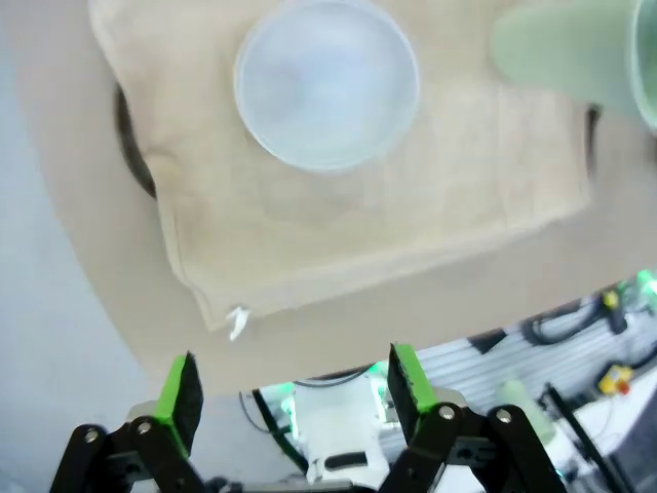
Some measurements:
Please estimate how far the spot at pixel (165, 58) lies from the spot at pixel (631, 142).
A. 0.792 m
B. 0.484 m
B
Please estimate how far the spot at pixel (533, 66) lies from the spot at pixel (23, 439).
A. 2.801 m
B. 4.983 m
A
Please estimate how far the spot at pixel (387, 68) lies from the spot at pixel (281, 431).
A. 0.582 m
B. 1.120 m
A
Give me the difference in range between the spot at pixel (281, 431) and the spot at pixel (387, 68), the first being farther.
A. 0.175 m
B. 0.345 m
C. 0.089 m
B
